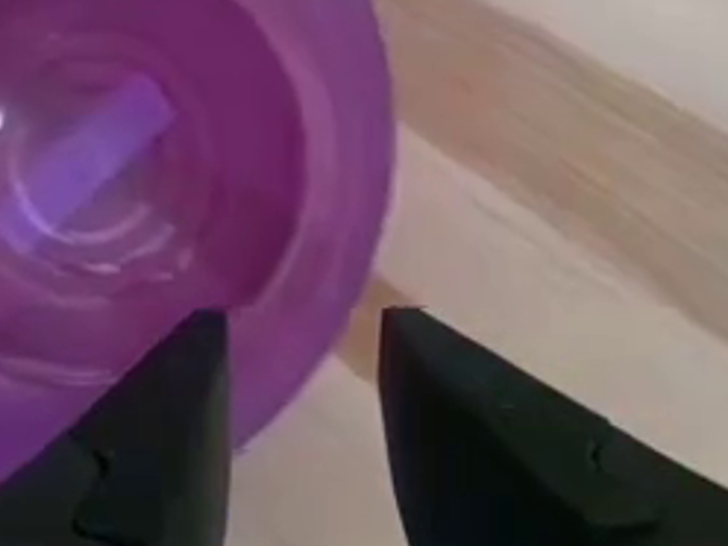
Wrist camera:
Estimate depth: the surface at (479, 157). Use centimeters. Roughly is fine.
about 19cm
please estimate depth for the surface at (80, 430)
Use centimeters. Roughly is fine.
about 7cm
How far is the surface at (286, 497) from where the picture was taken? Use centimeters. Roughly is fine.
about 19cm
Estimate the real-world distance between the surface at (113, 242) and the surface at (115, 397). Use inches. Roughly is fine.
about 5in
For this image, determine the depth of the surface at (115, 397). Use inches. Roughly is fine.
about 3in
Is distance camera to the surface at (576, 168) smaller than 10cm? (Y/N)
N
